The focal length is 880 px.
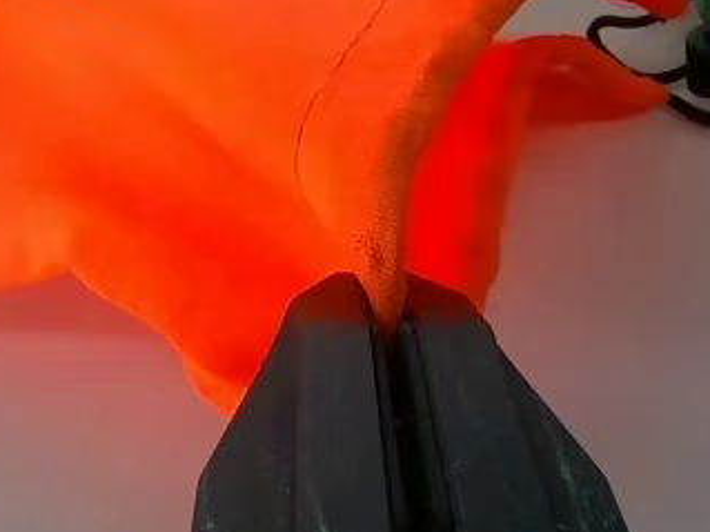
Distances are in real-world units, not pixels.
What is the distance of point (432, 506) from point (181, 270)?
9.3 cm

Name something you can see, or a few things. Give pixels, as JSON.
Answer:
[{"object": "little", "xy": [159, 139]}]

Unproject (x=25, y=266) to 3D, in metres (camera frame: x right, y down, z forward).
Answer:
(-0.068, 0.000, 0.176)

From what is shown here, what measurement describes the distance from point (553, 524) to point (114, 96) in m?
0.139

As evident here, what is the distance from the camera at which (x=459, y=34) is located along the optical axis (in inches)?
4.06

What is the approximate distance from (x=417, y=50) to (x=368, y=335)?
0.039 meters

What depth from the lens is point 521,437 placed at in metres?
0.070

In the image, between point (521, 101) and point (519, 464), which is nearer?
point (519, 464)

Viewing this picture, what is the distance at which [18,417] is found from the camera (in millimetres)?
168

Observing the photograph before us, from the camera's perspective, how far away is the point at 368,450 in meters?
0.068

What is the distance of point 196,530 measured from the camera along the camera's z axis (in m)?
0.064

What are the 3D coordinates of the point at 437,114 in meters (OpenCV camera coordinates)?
(0.009, -0.016, 0.096)

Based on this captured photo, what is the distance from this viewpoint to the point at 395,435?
2.83 inches

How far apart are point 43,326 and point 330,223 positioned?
0.366 ft

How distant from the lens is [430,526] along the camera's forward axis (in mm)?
65

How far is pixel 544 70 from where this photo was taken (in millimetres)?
176
